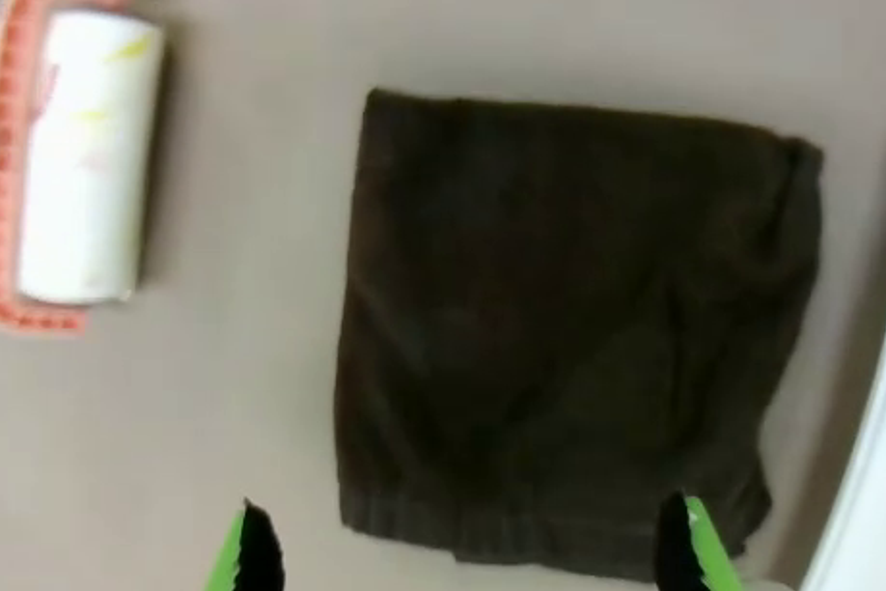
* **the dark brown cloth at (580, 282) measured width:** 15.4 centimeters
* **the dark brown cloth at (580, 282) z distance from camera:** 22.8 centimeters
